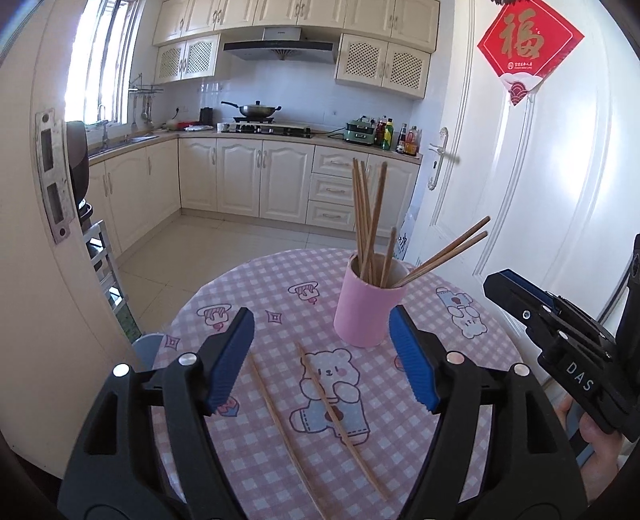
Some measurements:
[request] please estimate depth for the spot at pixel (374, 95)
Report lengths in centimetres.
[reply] roughly 189.8 cm
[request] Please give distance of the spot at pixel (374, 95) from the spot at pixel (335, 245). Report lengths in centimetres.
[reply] roughly 139.6 cm
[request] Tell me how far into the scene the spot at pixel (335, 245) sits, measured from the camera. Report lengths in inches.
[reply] roughly 77.1 in
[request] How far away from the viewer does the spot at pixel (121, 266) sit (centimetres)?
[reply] roughly 129.1 cm
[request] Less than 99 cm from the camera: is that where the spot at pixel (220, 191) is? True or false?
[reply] false
